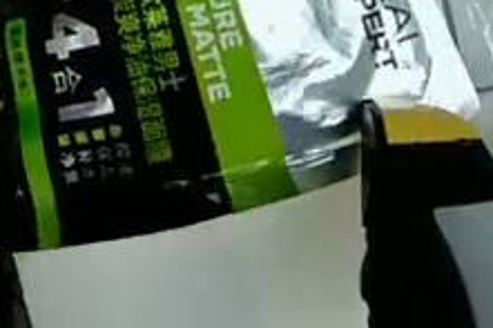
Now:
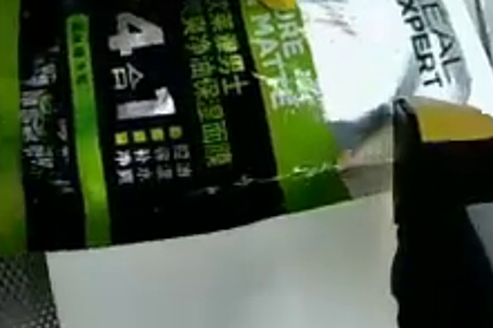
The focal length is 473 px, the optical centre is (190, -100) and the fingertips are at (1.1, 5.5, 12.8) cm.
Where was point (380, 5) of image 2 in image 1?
out of view
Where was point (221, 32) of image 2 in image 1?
[156, 28]
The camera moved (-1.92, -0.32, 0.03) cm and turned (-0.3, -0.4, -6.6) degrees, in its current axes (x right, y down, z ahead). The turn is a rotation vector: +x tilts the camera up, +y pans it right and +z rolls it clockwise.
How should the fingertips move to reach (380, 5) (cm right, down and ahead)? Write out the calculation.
Same point in image 1: out of view, so can't triangulate
Depth ≈ 14.3 cm
Right of the camera ≈ 6.2 cm
Down from the camera ≈ 3.4 cm
Offset = (right, down, depth) − fingertips = (6.2, 3.4, 14.3) − (1.1, 5.5, 12.8) = (5.1, -2.1, 1.5) cm
Between the fingers? no
